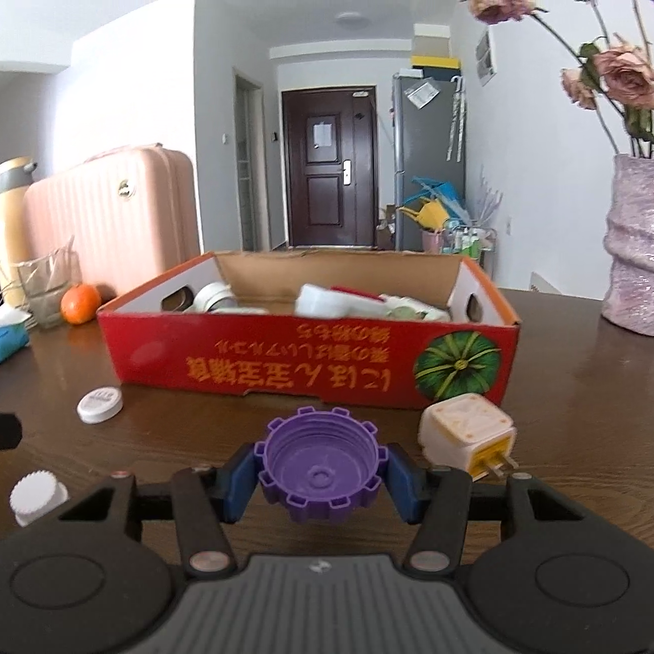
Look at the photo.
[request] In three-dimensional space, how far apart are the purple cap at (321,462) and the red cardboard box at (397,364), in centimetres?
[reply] 12.1cm
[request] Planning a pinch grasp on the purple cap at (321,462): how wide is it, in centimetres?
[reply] 4.4cm
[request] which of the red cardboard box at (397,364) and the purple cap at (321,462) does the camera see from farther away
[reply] the red cardboard box
